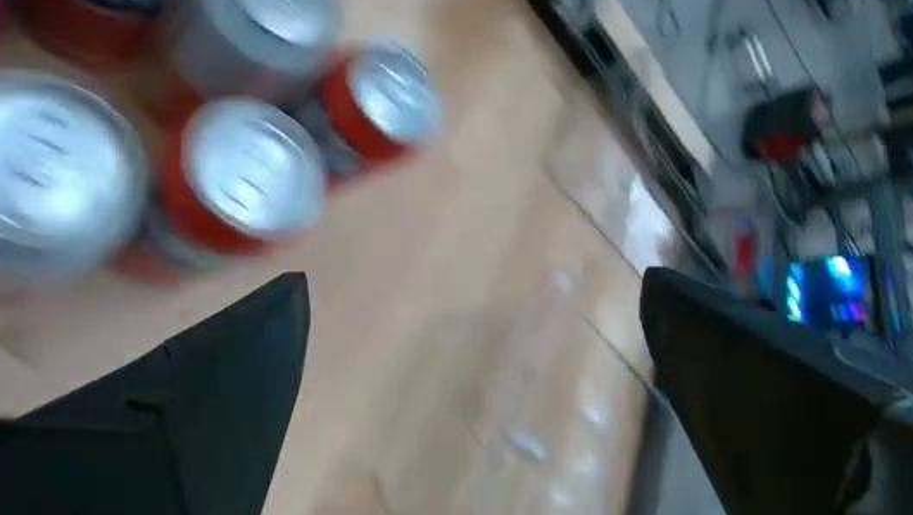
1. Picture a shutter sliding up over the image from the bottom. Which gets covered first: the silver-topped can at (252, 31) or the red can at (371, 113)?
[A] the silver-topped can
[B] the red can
[B] the red can
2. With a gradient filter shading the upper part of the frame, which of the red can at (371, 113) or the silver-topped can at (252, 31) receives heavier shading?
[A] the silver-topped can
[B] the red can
[A] the silver-topped can
